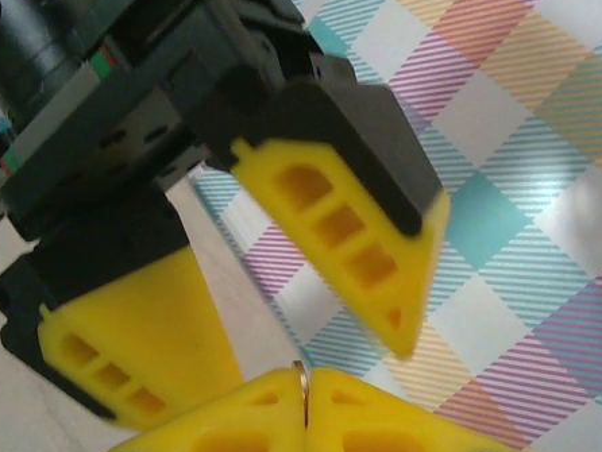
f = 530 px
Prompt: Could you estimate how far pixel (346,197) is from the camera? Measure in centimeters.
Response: 10.0 cm or so.

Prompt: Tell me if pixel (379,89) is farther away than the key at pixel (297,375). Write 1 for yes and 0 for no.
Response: 1

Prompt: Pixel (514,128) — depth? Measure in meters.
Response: Roughly 0.620 m from the viewpoint.

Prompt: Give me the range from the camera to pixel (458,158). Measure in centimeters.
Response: I'd say 66.1 cm.

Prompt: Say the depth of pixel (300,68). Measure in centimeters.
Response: Looks like 12.2 cm.

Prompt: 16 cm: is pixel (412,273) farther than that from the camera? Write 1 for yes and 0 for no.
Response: 0

